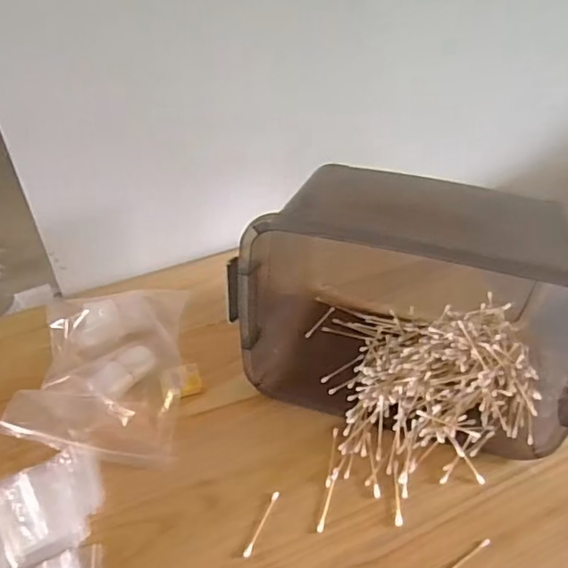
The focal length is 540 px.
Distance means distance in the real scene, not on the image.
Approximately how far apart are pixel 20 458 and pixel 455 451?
49.3 cm

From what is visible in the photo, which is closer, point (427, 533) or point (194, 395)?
point (427, 533)

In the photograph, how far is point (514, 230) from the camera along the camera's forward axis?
0.563m

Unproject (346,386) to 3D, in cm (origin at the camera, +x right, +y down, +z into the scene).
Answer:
(7.7, 12.6, 66.2)

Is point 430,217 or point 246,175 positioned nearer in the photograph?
point 430,217

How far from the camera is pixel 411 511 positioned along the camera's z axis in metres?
0.559

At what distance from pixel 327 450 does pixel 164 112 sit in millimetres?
512

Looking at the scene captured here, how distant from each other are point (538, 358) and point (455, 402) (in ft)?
0.512

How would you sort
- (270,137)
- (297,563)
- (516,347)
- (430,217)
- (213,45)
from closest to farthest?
1. (297,563)
2. (430,217)
3. (516,347)
4. (213,45)
5. (270,137)

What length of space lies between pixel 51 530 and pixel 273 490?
0.717 ft

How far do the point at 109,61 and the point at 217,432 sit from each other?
48.4cm

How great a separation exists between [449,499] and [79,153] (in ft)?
2.022

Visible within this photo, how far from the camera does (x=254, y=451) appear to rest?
23.99 inches

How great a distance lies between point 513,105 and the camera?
933mm

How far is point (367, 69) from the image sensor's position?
842mm

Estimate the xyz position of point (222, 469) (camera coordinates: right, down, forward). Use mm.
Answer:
(-67, 204, 597)

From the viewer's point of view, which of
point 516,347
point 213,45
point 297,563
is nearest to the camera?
point 297,563

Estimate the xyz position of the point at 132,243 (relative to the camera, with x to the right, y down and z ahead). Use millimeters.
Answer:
(-228, -61, 838)

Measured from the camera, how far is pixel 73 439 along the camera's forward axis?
1.958 ft

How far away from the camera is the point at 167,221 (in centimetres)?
85.1

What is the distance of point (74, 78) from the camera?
68.6 centimetres

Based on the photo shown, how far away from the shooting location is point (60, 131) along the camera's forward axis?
0.696 m
